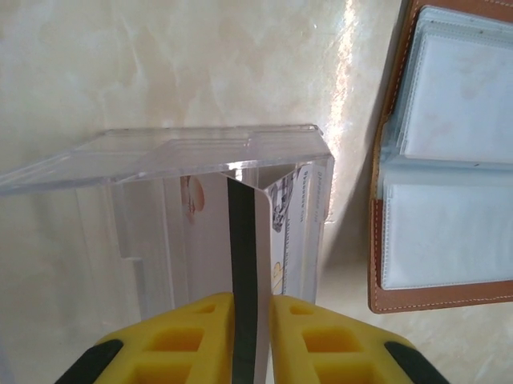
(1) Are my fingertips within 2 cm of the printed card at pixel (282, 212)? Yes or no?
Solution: no
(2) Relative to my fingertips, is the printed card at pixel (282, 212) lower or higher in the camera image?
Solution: higher
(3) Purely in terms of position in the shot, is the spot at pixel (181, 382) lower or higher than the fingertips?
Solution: lower
